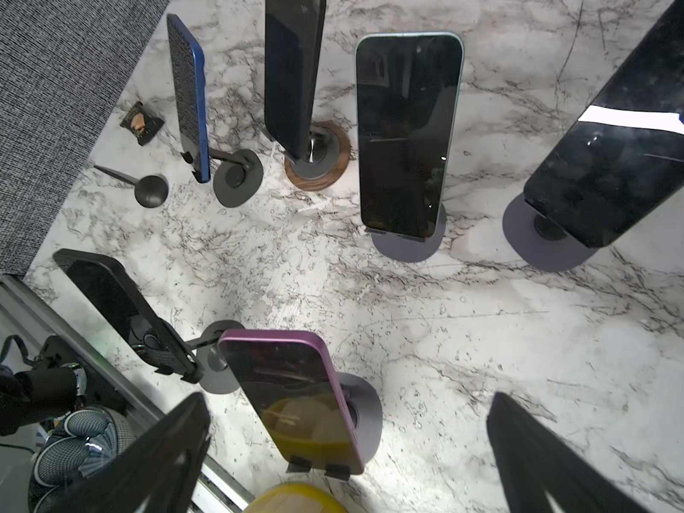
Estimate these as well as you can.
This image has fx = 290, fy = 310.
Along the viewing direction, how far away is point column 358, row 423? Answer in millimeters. 306
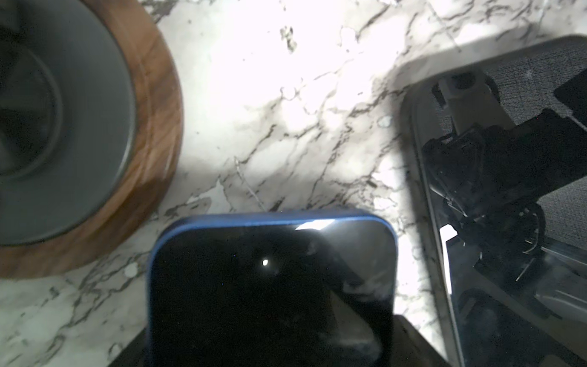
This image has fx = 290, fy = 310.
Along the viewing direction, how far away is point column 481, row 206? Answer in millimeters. 95
